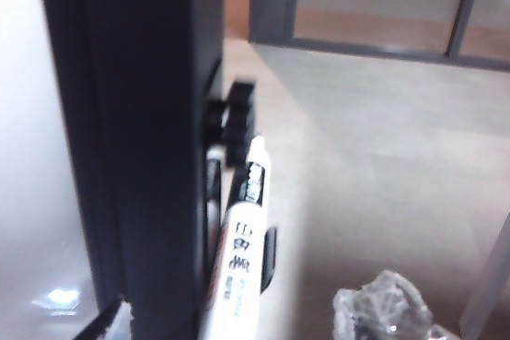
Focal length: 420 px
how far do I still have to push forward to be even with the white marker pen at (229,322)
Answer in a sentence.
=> Along where the gripper points, the separation between its tips and the white marker pen at (229,322) is 0.6cm.
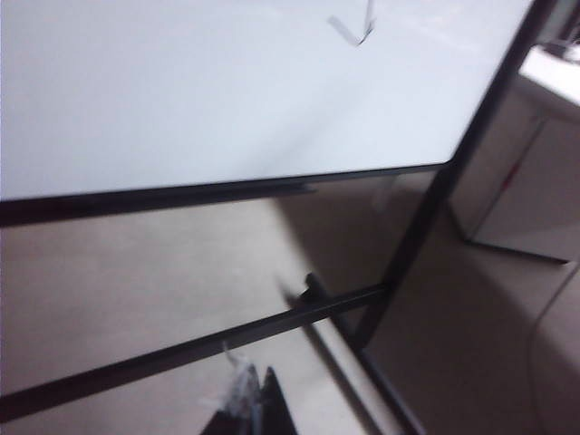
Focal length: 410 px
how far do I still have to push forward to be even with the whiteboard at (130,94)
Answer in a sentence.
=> Along where the gripper points, the separation between its tips and the whiteboard at (130,94) is 34.1cm.
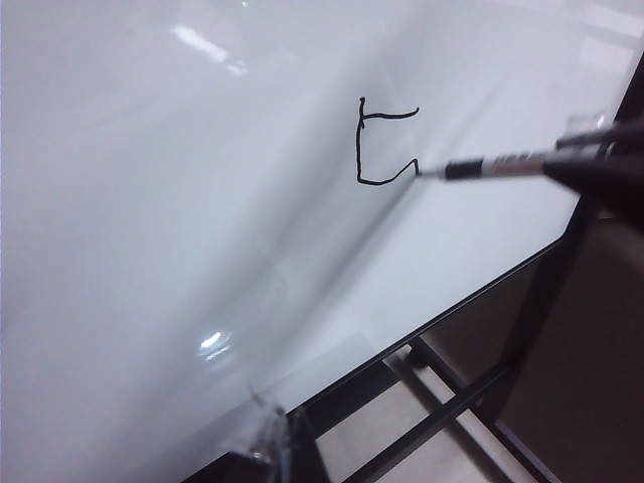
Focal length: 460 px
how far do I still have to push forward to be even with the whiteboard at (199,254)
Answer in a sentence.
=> Along where the gripper points, the separation between its tips and the whiteboard at (199,254) is 16.9cm.
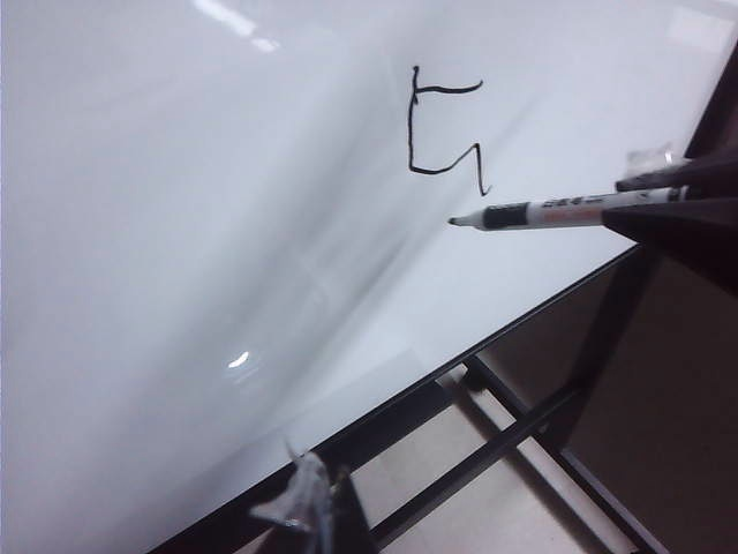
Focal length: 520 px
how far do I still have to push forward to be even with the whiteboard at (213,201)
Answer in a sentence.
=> Along where the gripper points, the separation between its tips and the whiteboard at (213,201) is 16.6cm.
